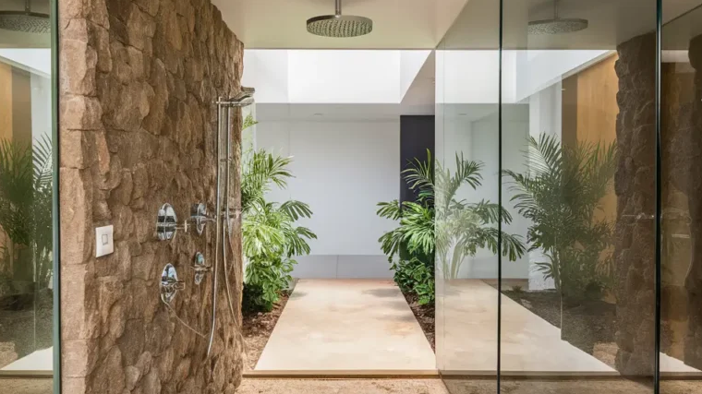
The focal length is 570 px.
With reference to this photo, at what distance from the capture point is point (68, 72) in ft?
5.18

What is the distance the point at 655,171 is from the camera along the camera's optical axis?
49.0 inches

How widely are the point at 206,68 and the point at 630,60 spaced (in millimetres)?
2122

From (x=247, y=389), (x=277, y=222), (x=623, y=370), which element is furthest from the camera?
(x=277, y=222)

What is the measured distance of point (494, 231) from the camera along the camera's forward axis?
2540 millimetres

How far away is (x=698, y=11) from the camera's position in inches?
45.1

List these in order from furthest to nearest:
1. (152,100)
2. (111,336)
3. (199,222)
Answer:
(199,222) → (152,100) → (111,336)

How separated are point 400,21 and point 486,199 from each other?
1.32m

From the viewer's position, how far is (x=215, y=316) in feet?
9.72

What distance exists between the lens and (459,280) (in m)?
3.19

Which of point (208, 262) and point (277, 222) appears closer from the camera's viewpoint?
point (208, 262)

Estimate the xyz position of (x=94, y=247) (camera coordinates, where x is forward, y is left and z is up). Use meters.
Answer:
(1.63, 0.74, -0.15)

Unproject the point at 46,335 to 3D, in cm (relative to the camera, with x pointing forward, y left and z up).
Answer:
(151, 82, -37)

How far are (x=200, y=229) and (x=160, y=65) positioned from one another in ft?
2.85

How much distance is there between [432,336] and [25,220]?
12.5 ft

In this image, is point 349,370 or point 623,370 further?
point 349,370

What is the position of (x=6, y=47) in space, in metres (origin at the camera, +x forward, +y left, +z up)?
(1.39, 0.85, 0.37)

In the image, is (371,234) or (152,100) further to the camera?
(371,234)

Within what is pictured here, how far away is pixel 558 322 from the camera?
1.82 m

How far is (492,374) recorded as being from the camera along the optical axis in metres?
2.53

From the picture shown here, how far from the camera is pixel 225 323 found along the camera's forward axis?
3.26 m

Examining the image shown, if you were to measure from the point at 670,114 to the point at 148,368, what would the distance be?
1812 mm

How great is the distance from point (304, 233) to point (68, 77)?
4.28 meters
